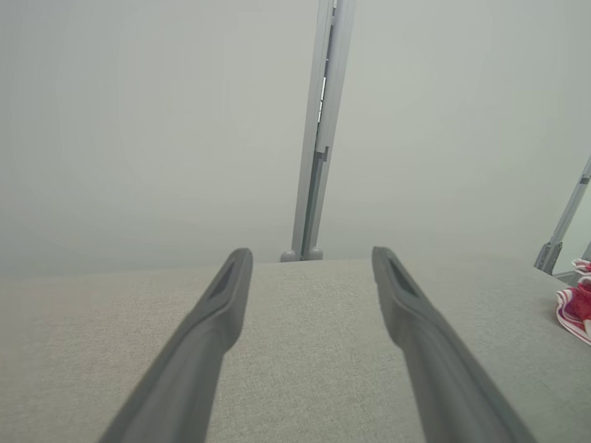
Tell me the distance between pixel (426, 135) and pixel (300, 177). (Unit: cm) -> The distance is about 34.5 cm.
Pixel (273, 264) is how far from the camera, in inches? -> 17.6 in.
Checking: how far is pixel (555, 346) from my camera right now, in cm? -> Pixel (555, 346) sits about 32.2 cm away.
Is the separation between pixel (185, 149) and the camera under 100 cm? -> Yes
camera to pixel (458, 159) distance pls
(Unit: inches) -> It's about 31.3 in away.
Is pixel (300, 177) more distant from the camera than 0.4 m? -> Yes
